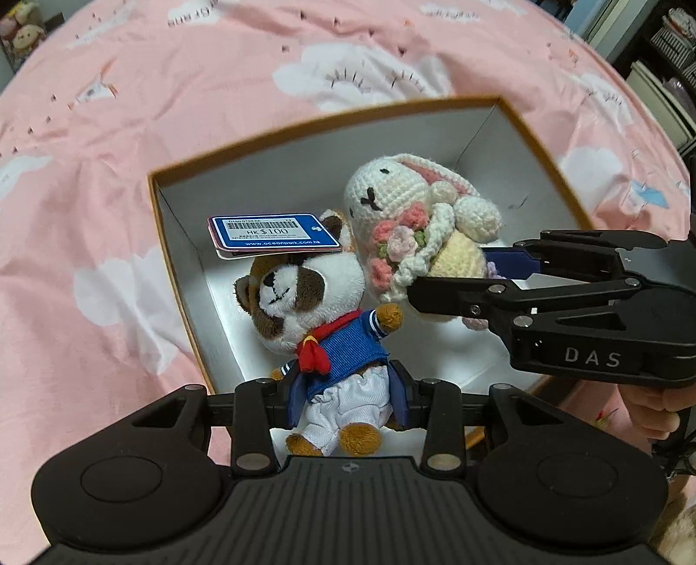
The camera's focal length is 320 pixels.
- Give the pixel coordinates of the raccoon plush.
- 305,313
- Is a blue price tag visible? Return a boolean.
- True
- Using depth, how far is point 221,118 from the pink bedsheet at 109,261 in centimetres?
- 18.5 centimetres.
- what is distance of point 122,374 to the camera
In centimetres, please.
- 17.7 centimetres.
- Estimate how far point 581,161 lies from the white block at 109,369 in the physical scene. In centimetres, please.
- No white block in view.
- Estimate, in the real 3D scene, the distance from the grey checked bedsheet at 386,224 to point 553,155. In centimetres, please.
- No grey checked bedsheet in this image.
